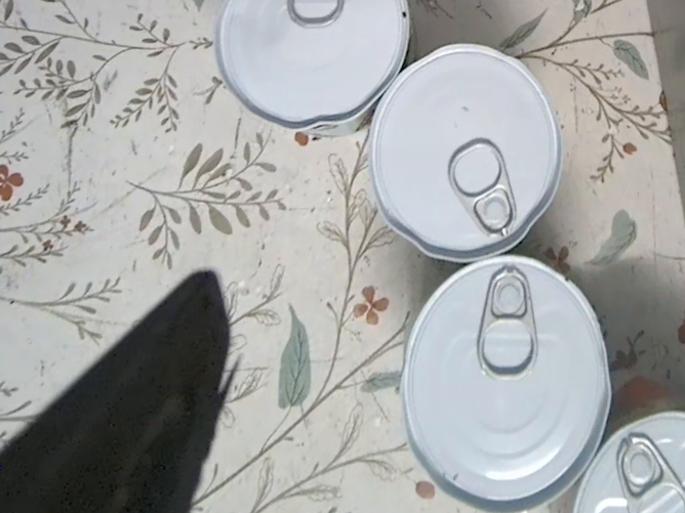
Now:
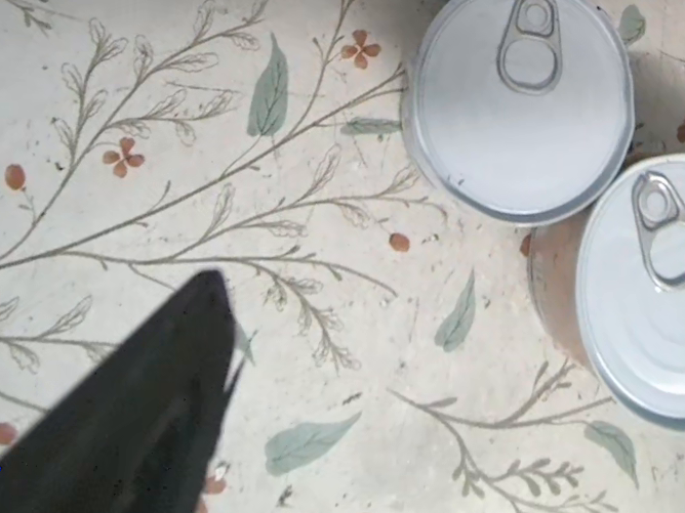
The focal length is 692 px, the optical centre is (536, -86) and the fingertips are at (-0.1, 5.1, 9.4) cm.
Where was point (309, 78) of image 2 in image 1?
[327, 342]
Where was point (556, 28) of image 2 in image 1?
[529, 306]
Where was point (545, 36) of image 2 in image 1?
[519, 316]
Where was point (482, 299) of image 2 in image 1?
out of view
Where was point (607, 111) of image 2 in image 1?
[585, 381]
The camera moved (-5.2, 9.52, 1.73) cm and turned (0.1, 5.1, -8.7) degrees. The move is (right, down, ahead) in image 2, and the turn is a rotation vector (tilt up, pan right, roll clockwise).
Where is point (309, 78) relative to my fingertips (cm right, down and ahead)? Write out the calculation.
In image 1: (327, 342)
Lens distortion: small, but non-square pixels can throw off triangulation
Depth by eye ≈ 26.6 cm
Right of the camera ≈ -8.8 cm
Down from the camera ≈ 5.9 cm
Offset = (right, down, depth) − fingertips = (-8.8, 5.9, 26.6) − (-0.1, 5.1, 9.4) = (-8.7, 0.8, 17.2) cm
If I closed now, would that point be between the fingertips? no
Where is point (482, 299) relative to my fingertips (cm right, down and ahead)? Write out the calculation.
In image 1: out of view, so can't triangulate
Depth by eye ≈ 26.0 cm
Right of the camera ≈ -2.0 cm
Down from the camera ≈ 13.6 cm
Offset = (right, down, depth) − fingertips = (-2.0, 13.6, 26.0) − (-0.1, 5.1, 9.4) = (-1.9, 8.5, 16.6) cm
If I closed now, would that point be between the fingertips? no
